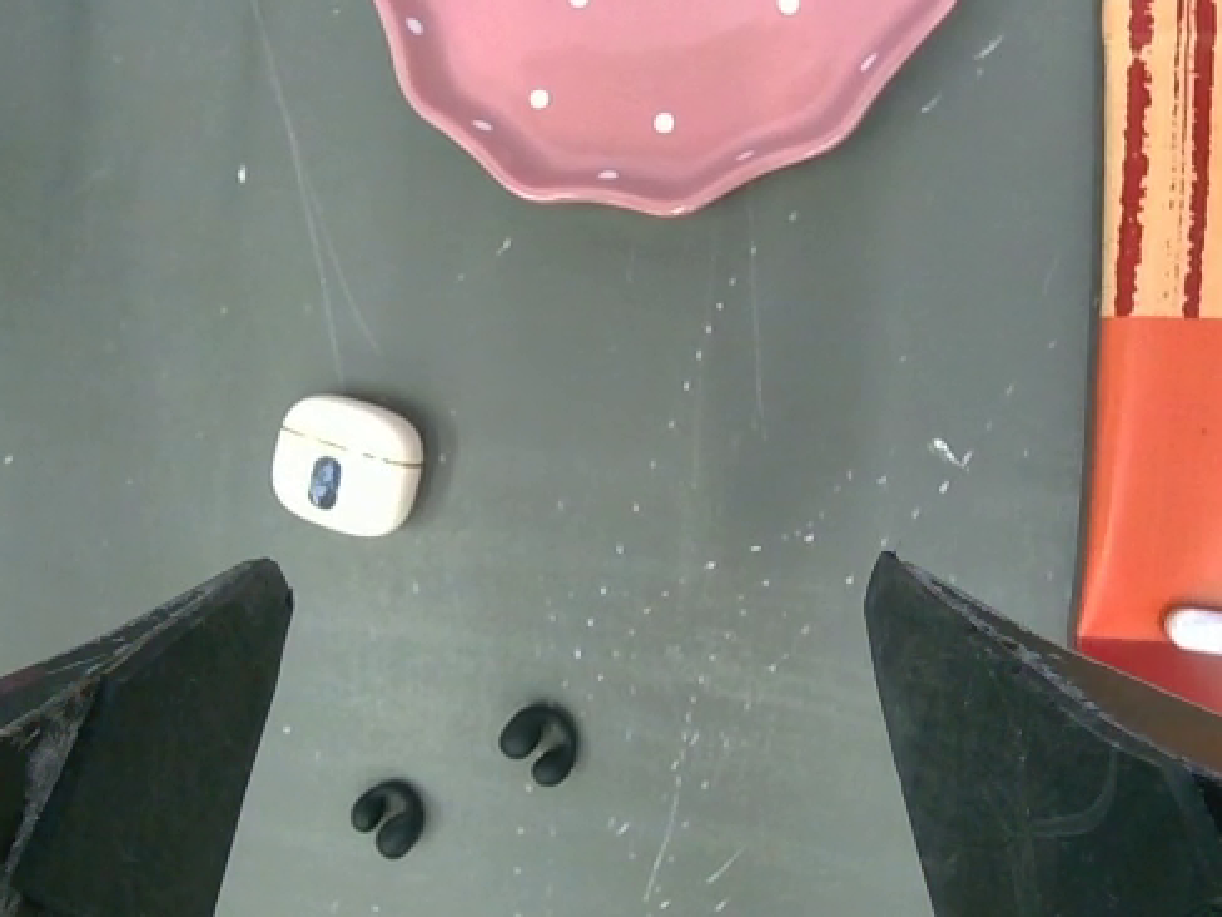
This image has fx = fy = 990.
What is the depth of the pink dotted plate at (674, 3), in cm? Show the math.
Real size ≈ 17.5 cm
Edges: (384, 28), (932, 28)
Size in pixels = 932 - 384 = 548 px
Distance = focal length · real size / size in pixels = 990 · 17.5 / 548 = 31.6 cm
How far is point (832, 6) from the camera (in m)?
0.297
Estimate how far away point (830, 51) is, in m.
0.297
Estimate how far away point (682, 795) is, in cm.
32.4
